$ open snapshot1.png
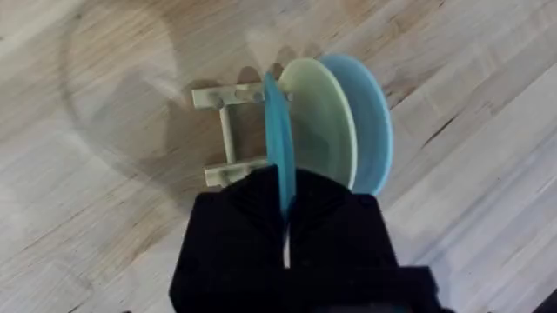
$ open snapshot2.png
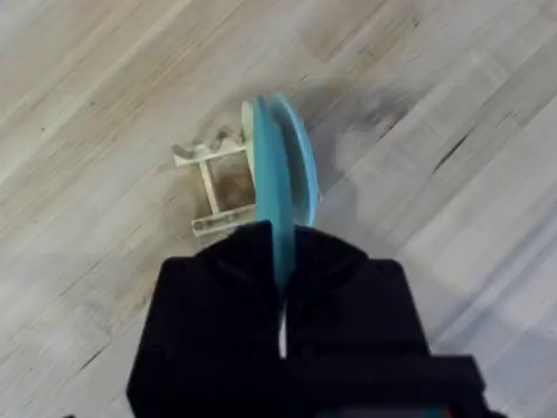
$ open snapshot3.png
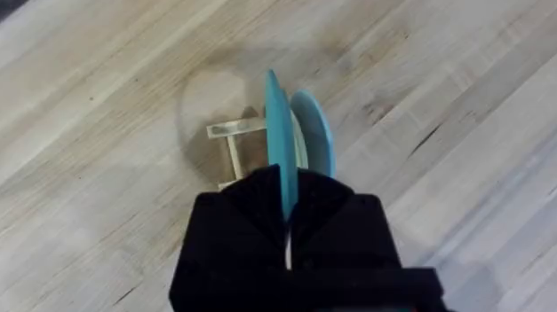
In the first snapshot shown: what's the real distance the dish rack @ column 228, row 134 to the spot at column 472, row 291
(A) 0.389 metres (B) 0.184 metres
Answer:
A
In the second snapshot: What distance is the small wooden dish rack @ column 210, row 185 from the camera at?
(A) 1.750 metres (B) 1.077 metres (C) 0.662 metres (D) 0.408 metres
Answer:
D
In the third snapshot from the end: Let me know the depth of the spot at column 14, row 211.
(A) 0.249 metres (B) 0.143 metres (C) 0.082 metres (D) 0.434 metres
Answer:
A
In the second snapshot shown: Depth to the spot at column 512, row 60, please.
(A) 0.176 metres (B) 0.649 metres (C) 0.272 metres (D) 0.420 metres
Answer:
D
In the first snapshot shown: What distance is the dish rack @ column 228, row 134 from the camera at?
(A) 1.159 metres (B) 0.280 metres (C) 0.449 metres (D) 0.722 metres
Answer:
B
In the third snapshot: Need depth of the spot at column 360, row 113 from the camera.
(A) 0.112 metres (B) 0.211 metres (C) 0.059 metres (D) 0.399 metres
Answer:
D
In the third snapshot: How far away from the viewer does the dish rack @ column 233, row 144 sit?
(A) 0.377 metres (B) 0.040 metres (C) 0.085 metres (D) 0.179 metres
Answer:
A
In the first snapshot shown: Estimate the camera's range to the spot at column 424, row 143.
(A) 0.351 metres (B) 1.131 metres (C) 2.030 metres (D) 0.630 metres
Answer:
A
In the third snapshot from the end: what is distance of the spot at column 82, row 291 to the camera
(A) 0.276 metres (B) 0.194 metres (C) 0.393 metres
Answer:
A
